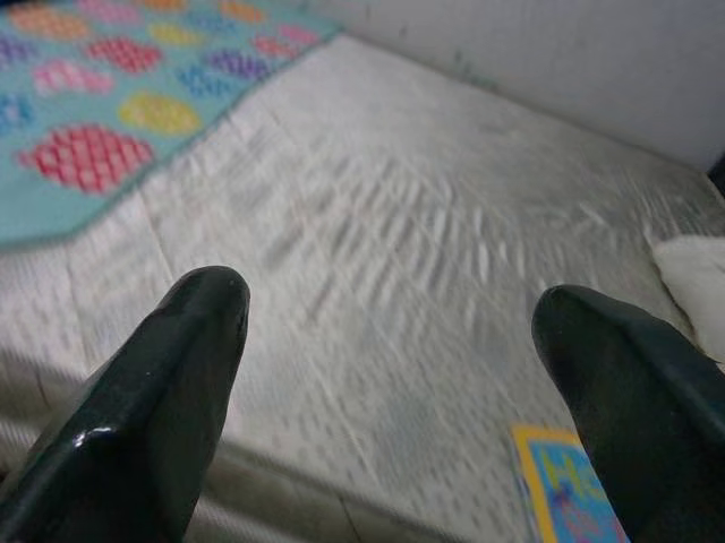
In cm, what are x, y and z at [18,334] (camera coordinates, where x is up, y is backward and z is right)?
(-6.1, -43.7, -33.1)

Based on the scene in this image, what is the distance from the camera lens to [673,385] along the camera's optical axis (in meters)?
0.063

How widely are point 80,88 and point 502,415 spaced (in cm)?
83.1

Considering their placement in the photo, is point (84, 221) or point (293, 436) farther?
point (84, 221)

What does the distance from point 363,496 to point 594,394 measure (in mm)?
381

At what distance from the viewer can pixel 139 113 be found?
77.0 centimetres

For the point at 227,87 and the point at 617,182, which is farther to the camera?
the point at 617,182

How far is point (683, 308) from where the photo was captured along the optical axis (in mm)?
782

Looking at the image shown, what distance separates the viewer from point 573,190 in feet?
3.477

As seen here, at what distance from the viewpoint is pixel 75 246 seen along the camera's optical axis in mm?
535

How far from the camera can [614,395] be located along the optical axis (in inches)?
2.93

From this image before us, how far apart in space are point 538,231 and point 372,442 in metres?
0.575

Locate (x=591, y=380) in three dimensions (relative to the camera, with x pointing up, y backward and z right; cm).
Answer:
(-2.0, -8.2, 4.0)

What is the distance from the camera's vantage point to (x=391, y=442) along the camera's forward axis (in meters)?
0.458

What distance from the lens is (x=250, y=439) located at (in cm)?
42.2

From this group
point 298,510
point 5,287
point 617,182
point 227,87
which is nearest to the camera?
point 298,510

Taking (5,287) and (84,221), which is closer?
(5,287)

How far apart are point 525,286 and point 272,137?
0.512 metres

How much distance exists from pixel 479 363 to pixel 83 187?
0.561 metres

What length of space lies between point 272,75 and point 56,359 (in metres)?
0.815

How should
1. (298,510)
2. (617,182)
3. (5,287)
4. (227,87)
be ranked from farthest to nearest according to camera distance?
(617,182) > (227,87) > (5,287) > (298,510)

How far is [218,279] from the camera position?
0.309 ft

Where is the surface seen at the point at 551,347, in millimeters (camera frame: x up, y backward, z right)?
(-16, -97, 39)
